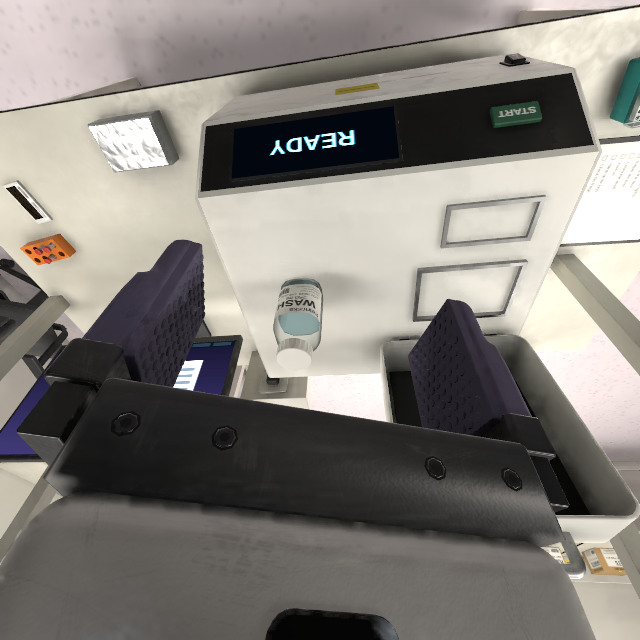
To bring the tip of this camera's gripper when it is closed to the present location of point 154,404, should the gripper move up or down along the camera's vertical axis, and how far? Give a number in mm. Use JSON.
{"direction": "down", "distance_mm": 22}

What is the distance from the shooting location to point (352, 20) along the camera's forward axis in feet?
3.71

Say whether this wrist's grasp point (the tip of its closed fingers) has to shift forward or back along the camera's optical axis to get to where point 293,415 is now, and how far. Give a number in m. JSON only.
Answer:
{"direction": "back", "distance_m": 0.065}

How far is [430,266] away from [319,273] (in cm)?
15.6

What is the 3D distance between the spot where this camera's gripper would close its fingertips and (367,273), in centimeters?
33.1

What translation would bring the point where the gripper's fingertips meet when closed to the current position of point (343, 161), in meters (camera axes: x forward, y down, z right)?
(0.234, -0.180, 0.027)

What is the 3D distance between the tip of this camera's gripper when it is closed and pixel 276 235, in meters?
0.31

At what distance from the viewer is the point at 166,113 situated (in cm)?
58.1

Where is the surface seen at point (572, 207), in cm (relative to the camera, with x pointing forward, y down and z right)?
(37.0, -13.3, 29.9)

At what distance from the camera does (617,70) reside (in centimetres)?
51.1

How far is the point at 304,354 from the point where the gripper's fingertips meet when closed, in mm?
252

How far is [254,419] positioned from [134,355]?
3.6cm

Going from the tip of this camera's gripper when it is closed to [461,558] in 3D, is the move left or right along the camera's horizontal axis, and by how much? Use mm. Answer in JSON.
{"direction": "right", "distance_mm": 24}

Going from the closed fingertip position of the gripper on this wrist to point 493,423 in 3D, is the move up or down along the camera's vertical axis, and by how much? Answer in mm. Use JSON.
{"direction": "down", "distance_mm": 35}

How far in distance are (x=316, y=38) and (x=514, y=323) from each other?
129.2 cm

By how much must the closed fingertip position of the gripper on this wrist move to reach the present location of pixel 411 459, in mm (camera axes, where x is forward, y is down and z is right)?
(-66, 34, 19)

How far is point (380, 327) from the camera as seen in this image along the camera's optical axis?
1.721ft

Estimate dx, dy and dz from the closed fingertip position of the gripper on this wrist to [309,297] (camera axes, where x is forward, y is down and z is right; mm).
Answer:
(293, -25, -14)

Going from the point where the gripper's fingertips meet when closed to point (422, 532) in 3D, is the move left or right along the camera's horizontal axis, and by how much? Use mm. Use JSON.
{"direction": "right", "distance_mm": 19}

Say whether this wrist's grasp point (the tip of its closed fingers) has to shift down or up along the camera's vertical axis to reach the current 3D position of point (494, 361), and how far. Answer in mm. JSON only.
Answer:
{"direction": "down", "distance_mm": 19}
